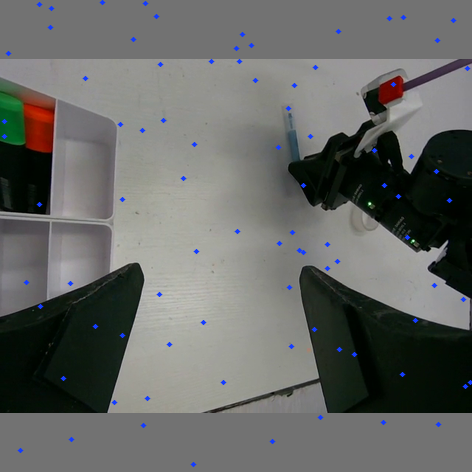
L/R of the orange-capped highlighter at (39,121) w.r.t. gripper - left
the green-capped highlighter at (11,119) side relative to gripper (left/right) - left
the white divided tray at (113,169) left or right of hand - left
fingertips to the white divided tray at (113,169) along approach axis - 14.7 centimeters
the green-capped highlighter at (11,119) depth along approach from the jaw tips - 12.3 centimeters
